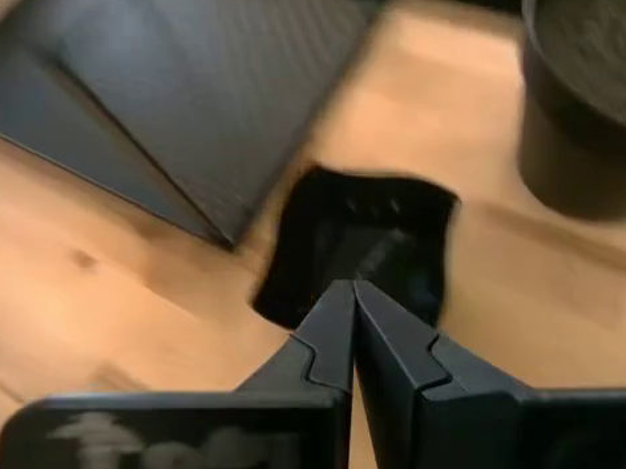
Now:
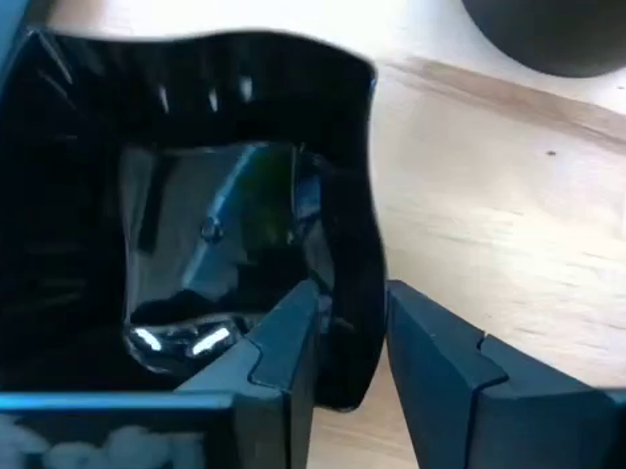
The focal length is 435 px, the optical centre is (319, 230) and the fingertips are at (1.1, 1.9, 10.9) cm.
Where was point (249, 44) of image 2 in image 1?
[395, 183]
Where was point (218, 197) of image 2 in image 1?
[367, 257]
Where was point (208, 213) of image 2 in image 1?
[360, 264]
